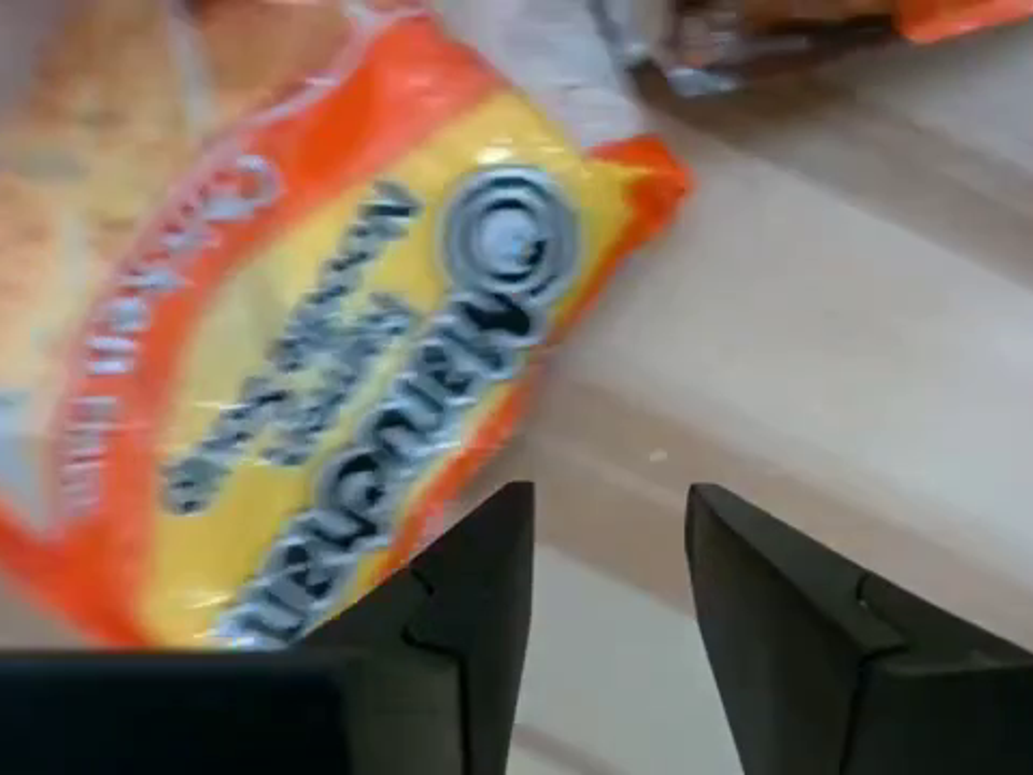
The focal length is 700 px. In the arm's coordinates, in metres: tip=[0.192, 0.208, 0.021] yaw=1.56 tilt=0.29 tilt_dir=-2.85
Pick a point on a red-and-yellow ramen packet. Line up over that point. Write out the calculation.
Red-and-yellow ramen packet: pixel (194, 397)
Going straight down, the gripper lands at: (612, 468)
Offset right in the picture: about -0.080 m
Offset up in the picture: about 0.015 m
Picture right, in the arm's axes = (cos(yaw), sin(yaw)) = (cos(1.56), sin(1.56)) = (0.011, 1.000)
Picture up, in the arm's axes = (-sin(yaw), cos(yaw)) = (-1.000, 0.011)
Move = offset right * picture right + offset up * picture up = -0.080 * (0.011, 1.000) + 0.015 * (-1.000, 0.011) = (-0.016, -0.080) m
New position = tip + move = (0.192, 0.208) + (-0.016, -0.080) = (0.176, 0.128) m
Length of the move = sqrt((-0.016)^2 + (-0.080)^2) = 0.082 m
Lined up already (within 0.02 m)? 0.082 >= 0.02, so no
